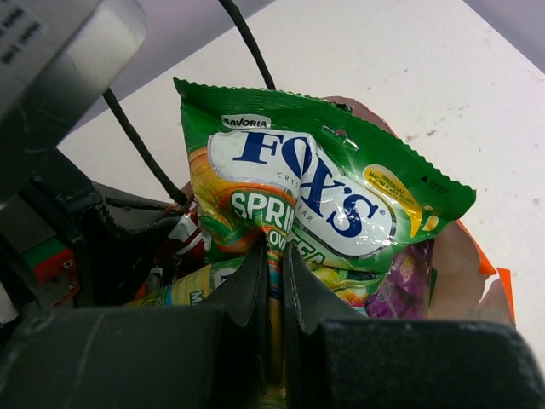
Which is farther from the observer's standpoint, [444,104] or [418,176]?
[444,104]

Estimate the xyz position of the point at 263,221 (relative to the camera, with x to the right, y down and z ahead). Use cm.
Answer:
(-0.6, 0.4, 12.1)

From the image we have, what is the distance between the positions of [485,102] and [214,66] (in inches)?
15.15

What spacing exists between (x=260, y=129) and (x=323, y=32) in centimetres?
41.6

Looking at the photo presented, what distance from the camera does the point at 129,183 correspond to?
42.7cm

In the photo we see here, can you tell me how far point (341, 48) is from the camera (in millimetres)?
478

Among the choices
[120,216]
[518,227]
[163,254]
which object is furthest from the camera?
[518,227]

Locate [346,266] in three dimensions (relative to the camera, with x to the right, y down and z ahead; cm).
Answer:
(2.8, 2.3, 13.9)

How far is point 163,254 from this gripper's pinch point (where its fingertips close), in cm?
5.9

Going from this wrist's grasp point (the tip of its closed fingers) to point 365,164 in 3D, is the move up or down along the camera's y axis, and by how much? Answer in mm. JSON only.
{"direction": "up", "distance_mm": 37}

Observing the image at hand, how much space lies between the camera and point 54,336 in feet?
0.105

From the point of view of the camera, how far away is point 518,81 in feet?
1.553

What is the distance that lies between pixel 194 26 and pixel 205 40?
2.4 centimetres

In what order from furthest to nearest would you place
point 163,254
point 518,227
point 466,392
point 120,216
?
point 518,227
point 163,254
point 120,216
point 466,392

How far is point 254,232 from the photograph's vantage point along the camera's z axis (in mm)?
133

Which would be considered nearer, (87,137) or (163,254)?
(163,254)

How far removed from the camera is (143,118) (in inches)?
17.63

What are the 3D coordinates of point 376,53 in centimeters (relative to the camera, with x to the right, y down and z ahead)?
(14.0, -22.5, 47.8)

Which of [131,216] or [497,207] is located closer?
[131,216]

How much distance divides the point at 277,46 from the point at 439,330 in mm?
508

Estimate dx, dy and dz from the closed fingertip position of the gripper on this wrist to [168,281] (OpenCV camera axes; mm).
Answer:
(-55, 19, 21)

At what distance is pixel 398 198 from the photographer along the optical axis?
144mm

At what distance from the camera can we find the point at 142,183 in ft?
1.402

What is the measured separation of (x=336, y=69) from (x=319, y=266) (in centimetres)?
40.2

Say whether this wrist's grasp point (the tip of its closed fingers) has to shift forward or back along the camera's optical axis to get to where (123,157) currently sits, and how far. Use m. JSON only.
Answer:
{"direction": "forward", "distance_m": 0.286}

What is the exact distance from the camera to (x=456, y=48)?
1.584 ft

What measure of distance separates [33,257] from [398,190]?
0.128 meters
